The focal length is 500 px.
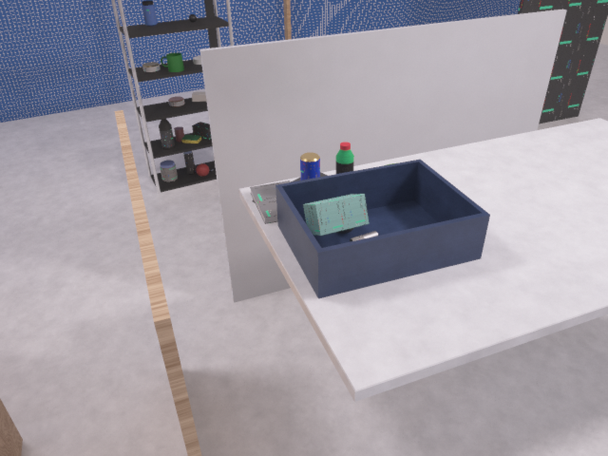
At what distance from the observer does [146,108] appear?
2.746 m

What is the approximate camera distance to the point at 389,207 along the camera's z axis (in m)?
1.349

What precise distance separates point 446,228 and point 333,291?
0.899 feet

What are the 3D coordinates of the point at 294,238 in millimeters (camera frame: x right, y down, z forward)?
(-23, 25, 1152)

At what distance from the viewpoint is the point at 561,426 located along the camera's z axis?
1.545m

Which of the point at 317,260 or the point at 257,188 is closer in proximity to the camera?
the point at 317,260

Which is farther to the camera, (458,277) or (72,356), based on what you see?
(72,356)

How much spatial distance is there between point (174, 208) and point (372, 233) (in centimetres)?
172.4

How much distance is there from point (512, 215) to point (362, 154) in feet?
2.370

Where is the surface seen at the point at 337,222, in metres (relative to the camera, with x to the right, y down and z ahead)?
(0.076, -0.012, 1.123)

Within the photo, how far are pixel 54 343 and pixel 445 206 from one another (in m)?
1.522

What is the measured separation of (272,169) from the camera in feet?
5.899

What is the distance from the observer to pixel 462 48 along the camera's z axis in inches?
71.93

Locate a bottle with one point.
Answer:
[344,159]

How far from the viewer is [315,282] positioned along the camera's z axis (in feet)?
3.426

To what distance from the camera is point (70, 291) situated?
7.011ft

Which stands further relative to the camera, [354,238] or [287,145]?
[287,145]

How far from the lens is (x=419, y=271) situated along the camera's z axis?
1.108 meters

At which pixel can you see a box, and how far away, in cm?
(336, 214), 112.1 cm
